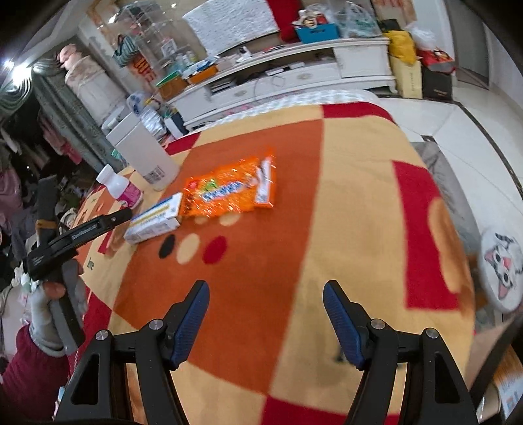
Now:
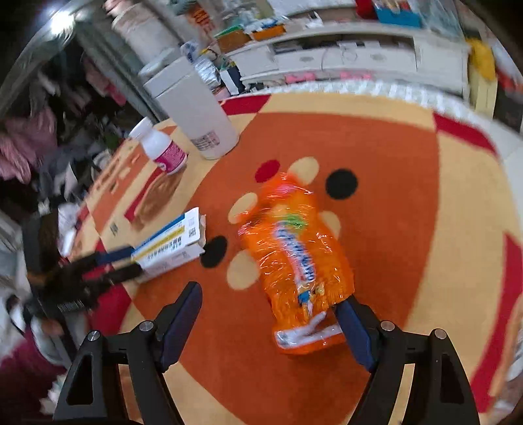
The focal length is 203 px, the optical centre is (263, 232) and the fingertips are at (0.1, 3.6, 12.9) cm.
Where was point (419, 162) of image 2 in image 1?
[307, 147]
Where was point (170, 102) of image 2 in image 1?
[125, 149]
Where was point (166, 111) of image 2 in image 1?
[122, 159]
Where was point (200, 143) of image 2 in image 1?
[150, 177]
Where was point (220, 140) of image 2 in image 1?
[164, 173]
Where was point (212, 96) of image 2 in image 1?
[157, 142]
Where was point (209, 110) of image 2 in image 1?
[154, 150]
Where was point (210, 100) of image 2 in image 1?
[155, 144]
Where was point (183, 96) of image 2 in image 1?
[134, 143]
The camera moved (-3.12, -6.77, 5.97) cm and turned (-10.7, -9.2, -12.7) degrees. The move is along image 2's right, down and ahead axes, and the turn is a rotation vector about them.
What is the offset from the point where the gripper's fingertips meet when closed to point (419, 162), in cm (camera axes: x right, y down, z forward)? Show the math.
Match in image 1: (307, 147)
Lens distortion: too large to triangulate
Estimated depth ≈ 14.1 cm
Right of the camera ≈ 14.9 cm
Down from the camera ≈ -6.7 cm
Offset = (right, down, depth) - fingertips = (14.9, -6.7, 14.1) - (0.1, 3.6, 12.9) = (14.8, -10.3, 1.2) cm
Between the fingers? no
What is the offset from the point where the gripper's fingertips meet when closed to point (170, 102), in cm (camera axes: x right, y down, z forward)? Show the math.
Match in image 1: (125, 149)
Lens distortion: too large to triangulate
Estimated depth ≈ 19.2 cm
Right of the camera ≈ -11.4 cm
Down from the camera ≈ -16.0 cm
Offset = (right, down, depth) - fingertips = (-11.4, -16.0, 19.2) - (0.1, 3.6, 12.9) = (-11.5, -19.6, 6.3) cm
Between the fingers? no
